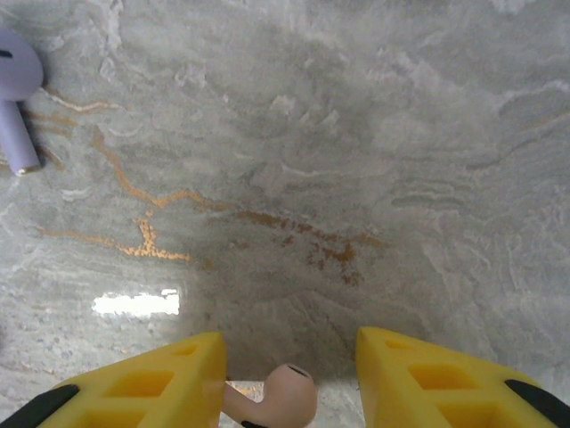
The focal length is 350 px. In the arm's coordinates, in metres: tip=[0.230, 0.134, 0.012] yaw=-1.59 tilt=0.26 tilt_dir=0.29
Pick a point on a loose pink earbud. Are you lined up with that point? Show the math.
Loose pink earbud: at (276, 399)
Spot straight below the gripper: (290, 341)
Error right in the image: about -0.004 m
Error up in the image: about -0.013 m
Image right, in the arm's axes = (cos(yaw), sin(yaw)) = (cos(-1.59), sin(-1.59)) = (-0.019, -1.000)
Image up, in the arm's axes = (-sin(yaw), cos(yaw)) = (1.000, -0.019)
Move = error right * image right + error up * image up = -0.004 * (-0.019, -1.000) + (-0.013) * (1.000, -0.019) = (-0.013, 0.004) m
Target = tip + move = (0.230, 0.134) + (-0.013, 0.004) = (0.217, 0.138) m
Length of the move = sqrt((-0.013)^2 + 0.004^2) = 0.014 m
Lined up (within 0.02 m)? 0.014 < 0.02, so yes
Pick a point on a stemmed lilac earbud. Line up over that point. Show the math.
Stemmed lilac earbud: at (18, 89)
Spot straight below the gripper: (290, 341)
Error right in the image: about -0.059 m
Error up in the image: about 0.066 m
Image right, in the arm's axes = (cos(yaw), sin(yaw)) = (cos(-1.59), sin(-1.59)) = (-0.019, -1.000)
Image up, in the arm's axes = (-sin(yaw), cos(yaw)) = (1.000, -0.019)
Move = error right * image right + error up * image up = -0.059 * (-0.019, -1.000) + 0.066 * (1.000, -0.019) = (0.067, 0.058) m
Target = tip + move = (0.230, 0.134) + (0.067, 0.058) = (0.297, 0.192) m
Length of the move = sqrt(0.067^2 + 0.058^2) = 0.089 m
Lined up to begin with (within 0.02 m)? 0.089 >= 0.02, so no
